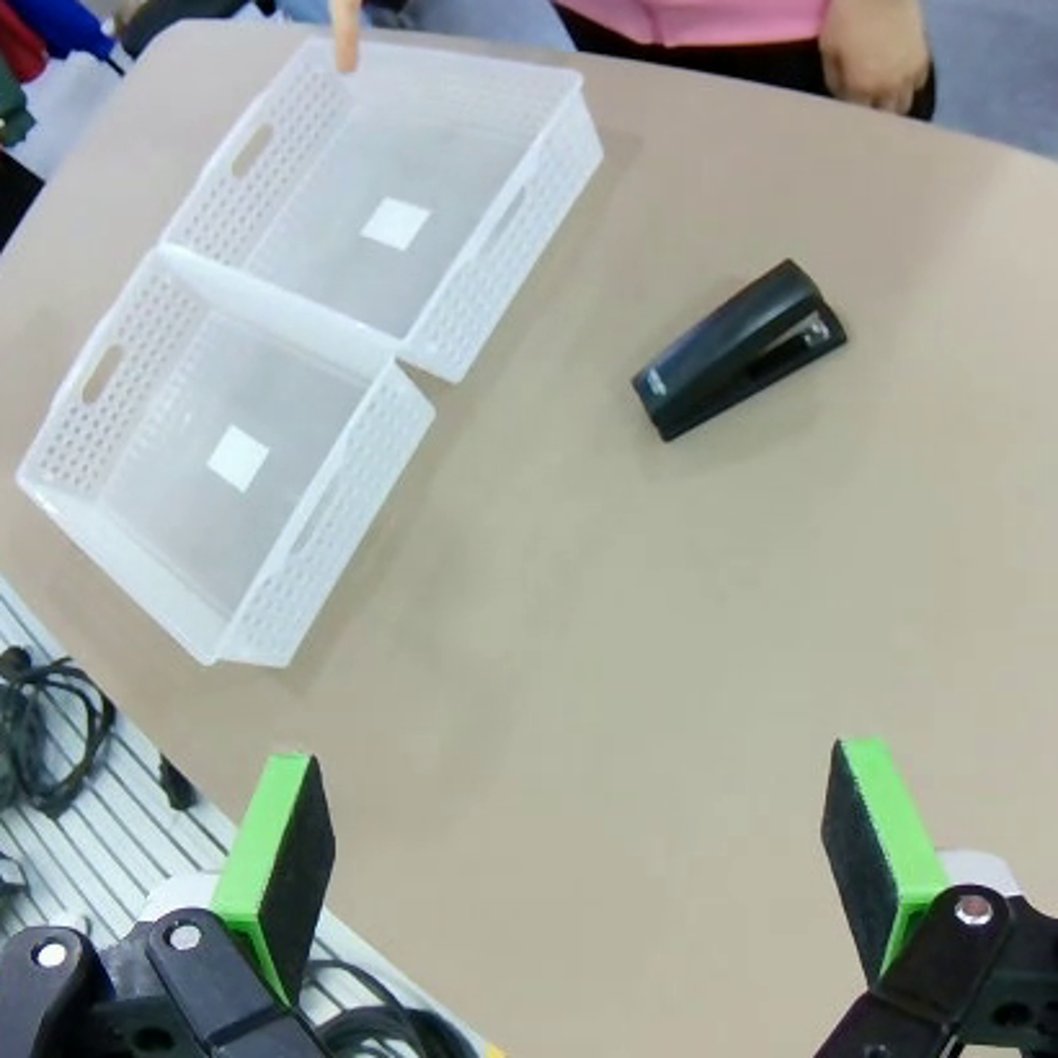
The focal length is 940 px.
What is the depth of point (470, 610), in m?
0.539
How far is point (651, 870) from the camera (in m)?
0.449
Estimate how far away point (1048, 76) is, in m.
1.498
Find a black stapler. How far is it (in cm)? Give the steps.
Location: (772, 329)
Opposite edges: (644, 404), (821, 298)
Apparent size = √((821 − 644)² + (404 − 298)²) = 206 px
Real size ≈ 11.0 cm
Depth = focal length × real size ÷ apparent size = 940 × 11.0 ÷ 206 = 50.2 cm
